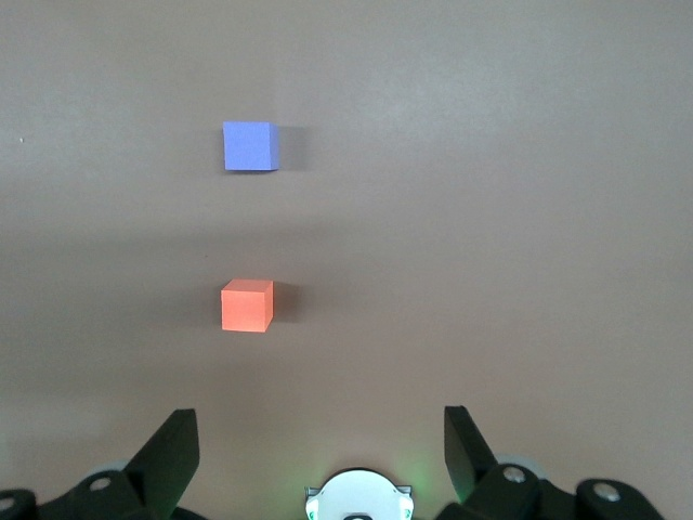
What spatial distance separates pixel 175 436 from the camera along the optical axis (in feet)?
0.45

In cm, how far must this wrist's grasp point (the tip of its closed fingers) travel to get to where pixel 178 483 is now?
5.5

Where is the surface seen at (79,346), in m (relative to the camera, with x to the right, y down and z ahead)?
(-0.441, 0.138, 0.680)

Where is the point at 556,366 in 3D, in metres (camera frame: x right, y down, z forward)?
(0.333, 0.169, 0.671)

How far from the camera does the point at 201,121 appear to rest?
1.933ft

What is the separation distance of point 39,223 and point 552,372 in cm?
83.5

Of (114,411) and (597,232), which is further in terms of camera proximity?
(114,411)

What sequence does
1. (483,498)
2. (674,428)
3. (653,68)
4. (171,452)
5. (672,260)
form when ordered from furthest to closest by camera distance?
(674,428)
(672,260)
(653,68)
(171,452)
(483,498)

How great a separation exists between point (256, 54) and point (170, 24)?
120mm

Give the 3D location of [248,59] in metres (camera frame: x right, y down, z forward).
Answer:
(-0.137, -0.276, 0.567)

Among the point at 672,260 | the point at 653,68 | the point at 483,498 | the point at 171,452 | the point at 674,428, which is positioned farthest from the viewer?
the point at 674,428

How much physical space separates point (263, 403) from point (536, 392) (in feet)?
1.48

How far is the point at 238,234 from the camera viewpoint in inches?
24.74

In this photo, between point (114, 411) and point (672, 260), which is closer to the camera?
point (672, 260)

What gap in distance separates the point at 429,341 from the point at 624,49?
1.600 ft

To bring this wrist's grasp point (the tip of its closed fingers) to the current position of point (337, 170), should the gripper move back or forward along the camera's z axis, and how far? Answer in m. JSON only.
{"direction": "forward", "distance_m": 0.438}

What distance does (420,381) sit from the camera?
682 millimetres

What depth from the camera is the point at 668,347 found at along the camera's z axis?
2.156 ft

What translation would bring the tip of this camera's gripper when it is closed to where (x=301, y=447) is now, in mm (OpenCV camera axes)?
(-71, 261, 555)

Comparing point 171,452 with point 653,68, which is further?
point 653,68

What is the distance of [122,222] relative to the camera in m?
0.63

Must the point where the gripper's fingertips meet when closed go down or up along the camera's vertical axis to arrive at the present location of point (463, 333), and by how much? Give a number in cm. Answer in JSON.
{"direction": "down", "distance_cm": 5.3}

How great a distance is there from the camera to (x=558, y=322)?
0.65 m

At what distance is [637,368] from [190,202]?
0.75 meters

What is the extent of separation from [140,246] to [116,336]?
0.526 ft

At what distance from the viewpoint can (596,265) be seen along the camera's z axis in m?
0.63

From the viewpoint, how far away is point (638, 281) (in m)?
0.63
